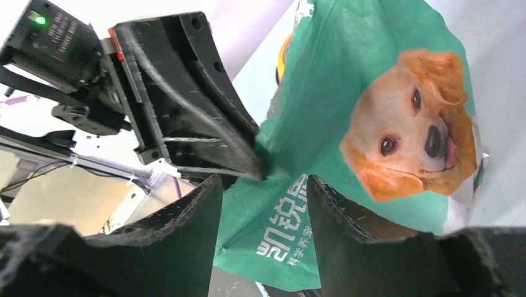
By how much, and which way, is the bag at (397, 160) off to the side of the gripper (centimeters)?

9.1 cm right

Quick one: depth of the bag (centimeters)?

18.1 cm

